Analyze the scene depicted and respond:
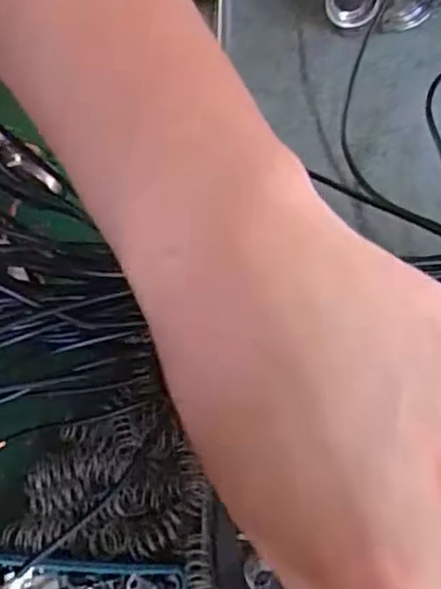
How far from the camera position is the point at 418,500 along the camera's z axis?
0.466 feet

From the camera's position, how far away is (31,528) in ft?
0.787

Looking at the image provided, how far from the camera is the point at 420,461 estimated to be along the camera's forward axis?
0.144 metres

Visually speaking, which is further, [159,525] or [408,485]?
[159,525]

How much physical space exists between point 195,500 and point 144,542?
0.023 metres

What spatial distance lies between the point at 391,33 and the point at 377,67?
2.6 cm

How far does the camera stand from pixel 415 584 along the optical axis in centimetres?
13.9

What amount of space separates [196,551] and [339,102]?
0.667 feet

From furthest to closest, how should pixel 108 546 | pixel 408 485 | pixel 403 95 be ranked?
pixel 403 95, pixel 108 546, pixel 408 485

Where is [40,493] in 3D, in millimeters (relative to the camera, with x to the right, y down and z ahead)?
(-66, 71, 243)

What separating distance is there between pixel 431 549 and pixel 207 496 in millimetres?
109

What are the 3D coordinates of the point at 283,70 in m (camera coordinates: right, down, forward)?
(0.031, -0.111, 0.313)

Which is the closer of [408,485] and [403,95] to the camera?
[408,485]

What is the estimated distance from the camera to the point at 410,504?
0.142m

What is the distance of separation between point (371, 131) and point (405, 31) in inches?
2.74

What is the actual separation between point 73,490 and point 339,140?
189 mm

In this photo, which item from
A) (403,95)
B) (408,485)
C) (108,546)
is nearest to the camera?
(408,485)

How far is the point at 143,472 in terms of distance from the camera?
0.246 metres

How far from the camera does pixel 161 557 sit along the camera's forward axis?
235mm

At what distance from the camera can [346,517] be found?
0.142 metres

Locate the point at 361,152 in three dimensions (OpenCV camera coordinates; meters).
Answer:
(0.065, -0.066, 0.297)

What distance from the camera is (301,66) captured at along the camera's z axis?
0.313m
